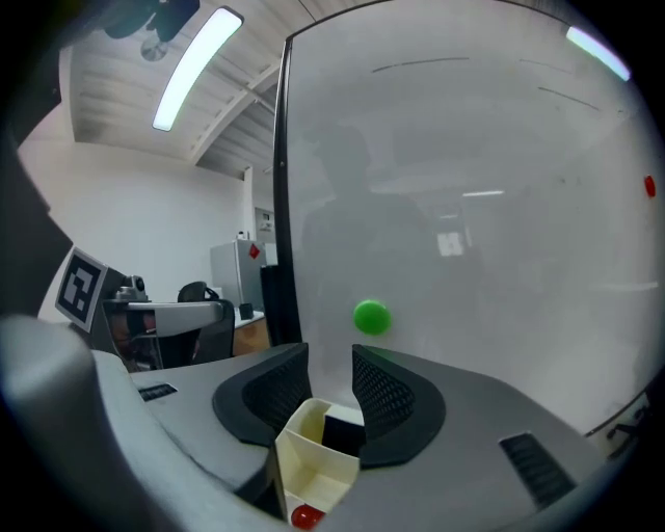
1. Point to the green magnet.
x=373, y=317
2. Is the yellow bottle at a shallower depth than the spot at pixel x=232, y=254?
This photo doesn't show any yellow bottle.
